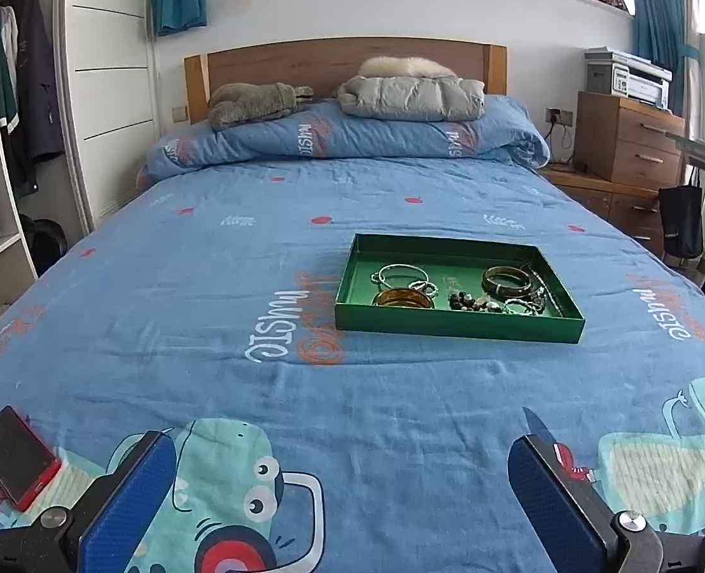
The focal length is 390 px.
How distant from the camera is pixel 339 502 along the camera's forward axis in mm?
269

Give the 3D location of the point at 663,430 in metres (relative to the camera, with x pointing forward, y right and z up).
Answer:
(0.287, 0.321, -0.138)

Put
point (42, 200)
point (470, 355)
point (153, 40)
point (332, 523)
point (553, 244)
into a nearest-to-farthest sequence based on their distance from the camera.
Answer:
point (332, 523) < point (470, 355) < point (553, 244) < point (42, 200) < point (153, 40)

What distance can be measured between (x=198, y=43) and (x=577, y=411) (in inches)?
84.07

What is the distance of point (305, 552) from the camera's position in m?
0.232

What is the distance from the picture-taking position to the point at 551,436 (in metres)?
0.301

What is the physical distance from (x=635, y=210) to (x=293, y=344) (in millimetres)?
1941

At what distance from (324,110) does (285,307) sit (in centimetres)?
115.2

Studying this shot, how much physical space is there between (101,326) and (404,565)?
1.632ft

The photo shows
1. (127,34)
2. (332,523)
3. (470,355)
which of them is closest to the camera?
(332,523)

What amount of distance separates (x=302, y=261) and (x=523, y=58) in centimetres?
180.0

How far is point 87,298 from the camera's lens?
22.06 inches

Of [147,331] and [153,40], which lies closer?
[147,331]

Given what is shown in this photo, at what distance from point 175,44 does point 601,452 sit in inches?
88.72

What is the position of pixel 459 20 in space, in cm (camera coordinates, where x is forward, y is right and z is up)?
(156.1, 52.8, 132.2)

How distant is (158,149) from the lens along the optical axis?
1339 millimetres

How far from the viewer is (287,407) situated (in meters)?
0.352

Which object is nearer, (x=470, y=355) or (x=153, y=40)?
(x=470, y=355)

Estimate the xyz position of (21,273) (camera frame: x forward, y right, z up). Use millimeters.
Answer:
(1032, -1177, 77)

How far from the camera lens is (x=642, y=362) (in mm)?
378

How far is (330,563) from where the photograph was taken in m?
0.225

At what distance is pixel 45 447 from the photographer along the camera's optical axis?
0.288 meters
